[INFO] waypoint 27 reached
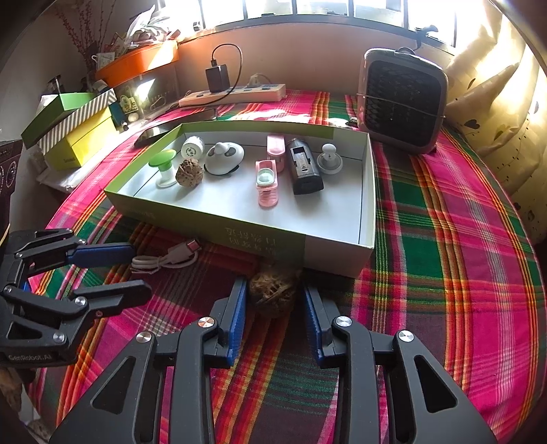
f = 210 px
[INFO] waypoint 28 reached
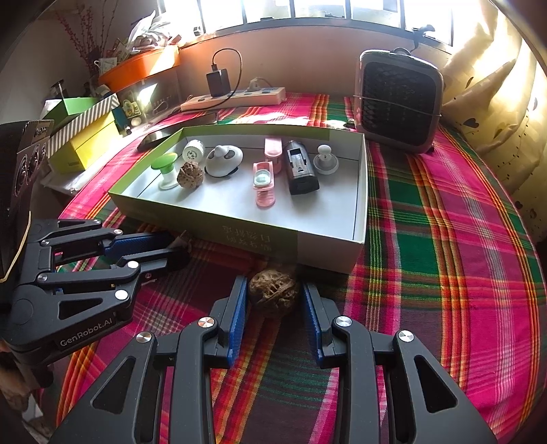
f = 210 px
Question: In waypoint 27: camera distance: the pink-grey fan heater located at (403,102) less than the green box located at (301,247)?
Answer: no

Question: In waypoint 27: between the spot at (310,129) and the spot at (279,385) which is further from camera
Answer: the spot at (310,129)

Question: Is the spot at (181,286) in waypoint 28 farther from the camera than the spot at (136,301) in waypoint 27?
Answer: yes

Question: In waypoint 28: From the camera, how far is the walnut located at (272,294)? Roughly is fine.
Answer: 0.11 m

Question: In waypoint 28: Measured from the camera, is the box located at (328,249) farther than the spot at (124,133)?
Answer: no

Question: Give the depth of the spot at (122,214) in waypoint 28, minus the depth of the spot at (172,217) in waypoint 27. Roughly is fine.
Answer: 0.05 m

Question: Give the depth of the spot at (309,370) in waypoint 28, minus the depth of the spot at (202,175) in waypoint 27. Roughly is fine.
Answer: -0.10 m

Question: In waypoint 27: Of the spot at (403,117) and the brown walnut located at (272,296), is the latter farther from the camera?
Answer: no

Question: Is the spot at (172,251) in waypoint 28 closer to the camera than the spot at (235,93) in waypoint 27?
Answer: yes

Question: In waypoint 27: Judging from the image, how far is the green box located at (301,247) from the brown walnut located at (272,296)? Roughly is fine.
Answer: 0.03 m

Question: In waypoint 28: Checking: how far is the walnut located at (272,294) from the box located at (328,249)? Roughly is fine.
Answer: 0.04 m

